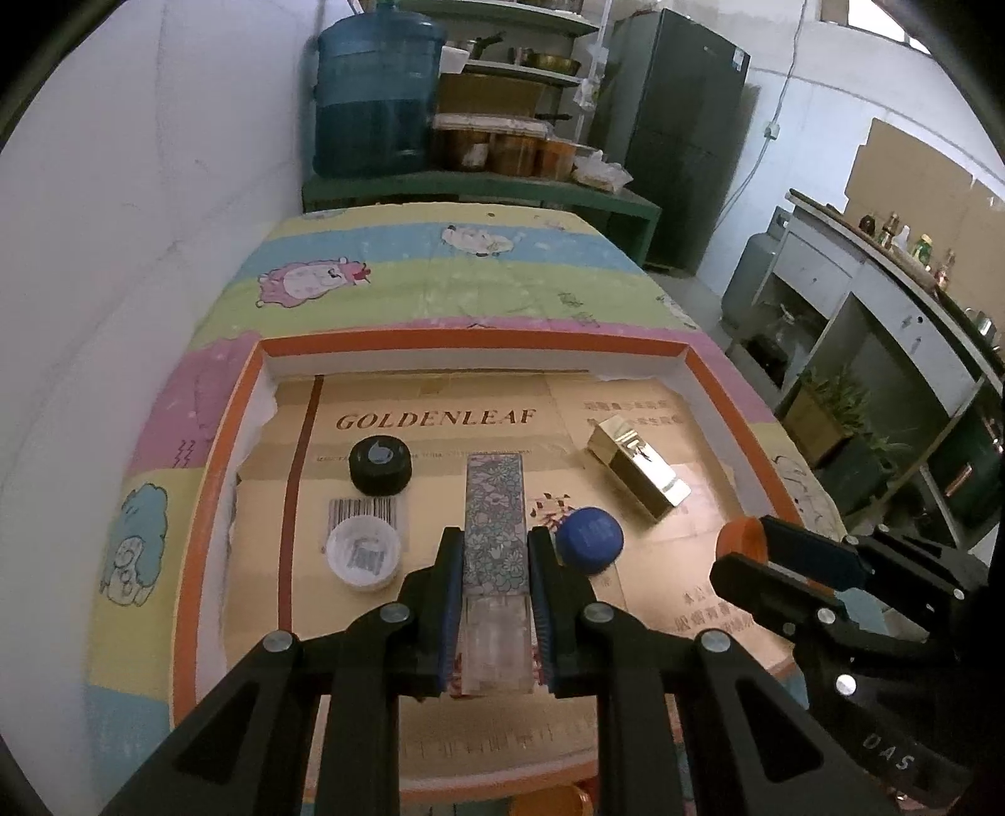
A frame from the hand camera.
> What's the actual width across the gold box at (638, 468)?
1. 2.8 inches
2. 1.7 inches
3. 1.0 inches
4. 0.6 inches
3. 1.0 inches
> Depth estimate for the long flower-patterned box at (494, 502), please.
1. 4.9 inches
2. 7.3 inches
1. 4.9 inches
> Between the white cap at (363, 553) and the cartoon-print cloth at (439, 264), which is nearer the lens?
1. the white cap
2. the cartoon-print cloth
1. the white cap
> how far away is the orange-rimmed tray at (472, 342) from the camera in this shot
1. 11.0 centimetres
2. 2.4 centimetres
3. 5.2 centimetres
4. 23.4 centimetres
4. 23.4 centimetres
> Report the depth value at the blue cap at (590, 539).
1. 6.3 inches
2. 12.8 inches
1. 6.3 inches
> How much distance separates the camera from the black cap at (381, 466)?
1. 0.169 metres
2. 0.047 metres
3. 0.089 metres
1. 0.169 metres
